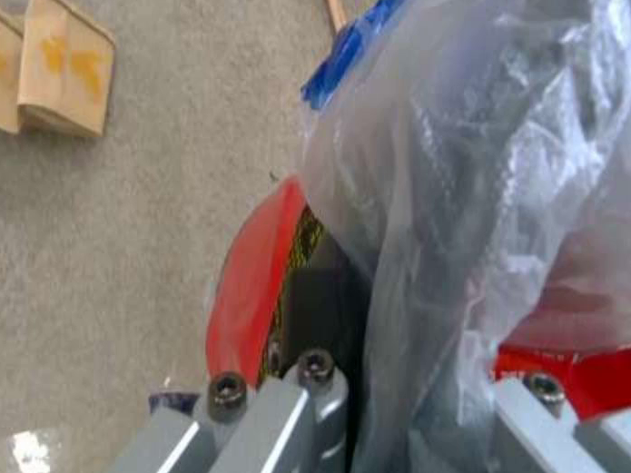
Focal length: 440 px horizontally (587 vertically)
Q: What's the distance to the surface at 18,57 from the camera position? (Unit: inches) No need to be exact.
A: approximately 15 in
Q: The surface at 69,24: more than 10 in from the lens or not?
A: yep
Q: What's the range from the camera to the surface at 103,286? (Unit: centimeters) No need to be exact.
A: approximately 42 cm
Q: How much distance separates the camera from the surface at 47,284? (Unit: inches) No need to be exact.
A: approximately 16 in
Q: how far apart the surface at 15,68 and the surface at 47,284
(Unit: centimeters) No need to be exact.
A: approximately 14 cm
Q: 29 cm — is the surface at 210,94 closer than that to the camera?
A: nope
